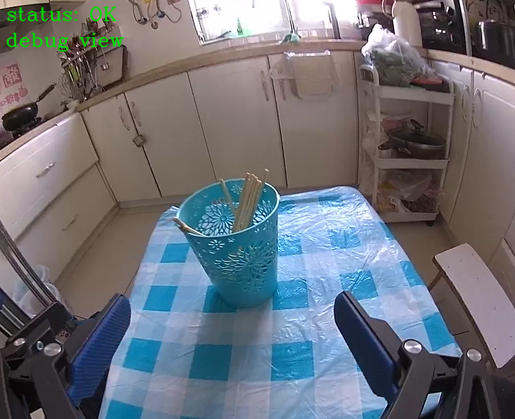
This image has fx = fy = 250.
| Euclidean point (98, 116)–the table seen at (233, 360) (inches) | 55.2 |
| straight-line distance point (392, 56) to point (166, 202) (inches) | 55.1 |
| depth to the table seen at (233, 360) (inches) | 11.5 |
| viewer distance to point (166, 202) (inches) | 57.8 |
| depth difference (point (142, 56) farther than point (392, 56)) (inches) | 28.8 |
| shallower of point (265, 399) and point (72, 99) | point (265, 399) |
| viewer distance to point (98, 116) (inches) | 44.6 |
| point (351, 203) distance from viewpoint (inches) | 20.9 |
